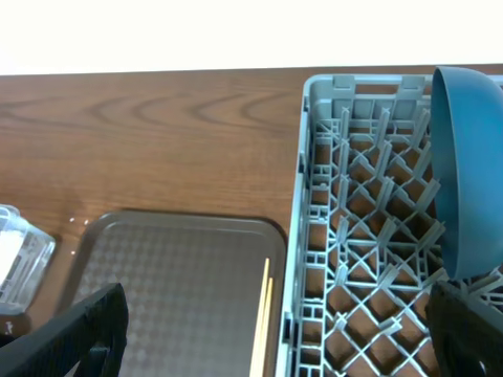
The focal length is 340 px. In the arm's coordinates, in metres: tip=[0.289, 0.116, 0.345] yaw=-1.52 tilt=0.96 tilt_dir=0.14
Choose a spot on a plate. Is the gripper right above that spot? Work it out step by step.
Plate: at (477, 157)
Going straight down, the gripper lands at: (316, 366)
Gap right in the picture ≈ 0.124 m
Gap up in the picture ≈ 0.119 m
Picture right, in the arm's axes = (cos(yaw), sin(yaw)) = (cos(-1.52), sin(-1.52)) = (0.051, -0.999)
Picture up, in the arm's axes = (-sin(yaw), cos(yaw)) = (0.999, 0.051)
Move = gap right * picture right + gap up * picture up = 0.124 * (0.051, -0.999) + 0.119 * (0.999, 0.051) = (0.125, -0.118) m
Target = tip + move = (0.289, 0.116) + (0.125, -0.118) = (0.414, -0.002) m
Length of the move = sqrt(0.125^2 + (-0.118)^2) = 0.172 m
Lined up (within 0.02 m)? 0.172 >= 0.02, so no
